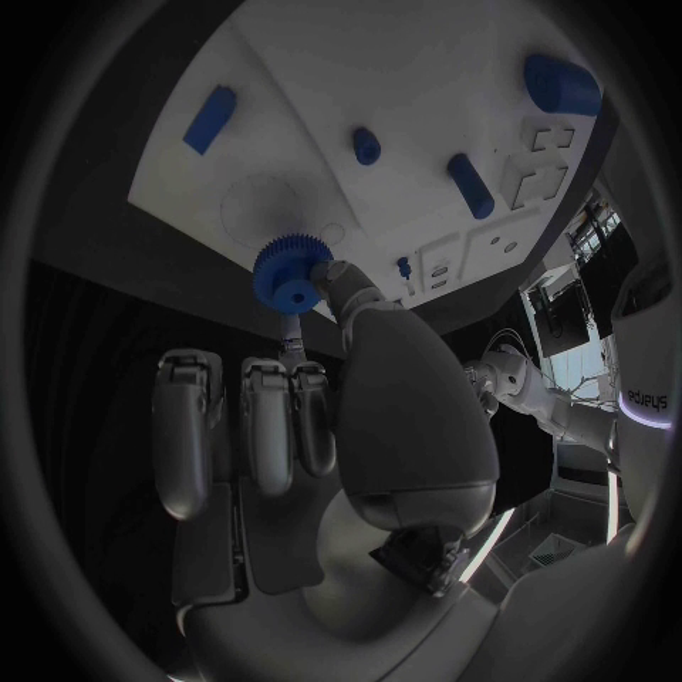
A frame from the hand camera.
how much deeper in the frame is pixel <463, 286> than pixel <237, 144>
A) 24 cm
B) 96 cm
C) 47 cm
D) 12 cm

A

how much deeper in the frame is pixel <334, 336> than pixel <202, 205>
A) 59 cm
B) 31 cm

B

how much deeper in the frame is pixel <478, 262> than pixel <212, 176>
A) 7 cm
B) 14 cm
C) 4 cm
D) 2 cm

B

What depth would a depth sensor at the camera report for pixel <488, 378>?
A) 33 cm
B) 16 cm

A

